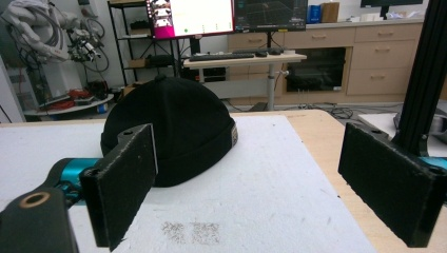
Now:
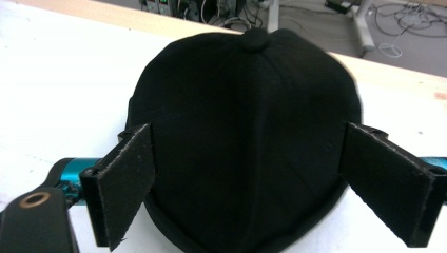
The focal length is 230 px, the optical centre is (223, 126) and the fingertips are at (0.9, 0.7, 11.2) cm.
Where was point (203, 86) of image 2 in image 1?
[143, 101]
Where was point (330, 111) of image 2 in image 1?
[205, 104]
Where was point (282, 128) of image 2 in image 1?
[181, 109]
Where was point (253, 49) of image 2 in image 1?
[160, 79]
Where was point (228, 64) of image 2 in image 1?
[151, 87]
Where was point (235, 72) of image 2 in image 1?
[154, 88]
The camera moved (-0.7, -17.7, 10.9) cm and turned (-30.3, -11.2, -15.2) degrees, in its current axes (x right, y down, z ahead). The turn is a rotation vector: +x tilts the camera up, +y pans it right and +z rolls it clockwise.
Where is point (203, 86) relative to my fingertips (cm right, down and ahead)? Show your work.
Match in image 1: (143, 101)
Lens distortion: small
Corrected for the turn = (143, 101) rotated by (30.3, 11.2, 15.2) degrees = (207, -58)
Disparity in y = -58 - 86 = -144 px
Pixels from centre = -58 - 126 = -184 px
Depth = (focal length * move down - pixels from centre * move ahead) / disparity = (230 * (-17.7) - (-184) * 10.9) / (-144) = (-4071 - (-2005.6)) / (-144) = -2065.4 / (-144) = 14.3 cm
Right of the camera = (x - centre x) * depth / focal length = (203 - 223) * 14.3 / 230 = -1.2 cm
Down from the camera = (y - centre y) * depth / focal length = (86 - 126) * 14.3 / 230 = -2.5 cm
From the fingertips = (right, down, depth) - fingertips = (-1.2, -2.5, 14.3) - (0.9, 0.7, 11.2) = (-2.1, -3.2, 3.1) cm
Between the fingers? no
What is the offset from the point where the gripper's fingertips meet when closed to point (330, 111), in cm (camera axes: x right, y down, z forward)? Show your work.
Match in image 1: (205, 104)
Lens distortion: small
Corrected for the turn = (205, 104) rotated by (30.3, 11.2, 15.2) degrees = (279, -38)
Disparity in y = -38 - 111 = -149 px
Pixels from centre = -38 - 126 = -164 px
Depth = (focal length * move down - pixels from centre * move ahead) / disparity = (230 * (-17.7) - (-164) * 10.9) / (-149) = (-4071 - (-1787.6)) / (-149) = -2283.4 / (-149) = 15.3 cm
Right of the camera = (x - centre x) * depth / focal length = (330 - 223) * 15.3 / 230 = 7.1 cm
Down from the camera = (y - centre y) * depth / focal length = (111 - 126) * 15.3 / 230 = -1.0 cm
From the fingertips = (right, down, depth) - fingertips = (7.1, -1.0, 15.3) - (0.9, 0.7, 11.2) = (6.2, -1.7, 4.1) cm
Between the fingers? no
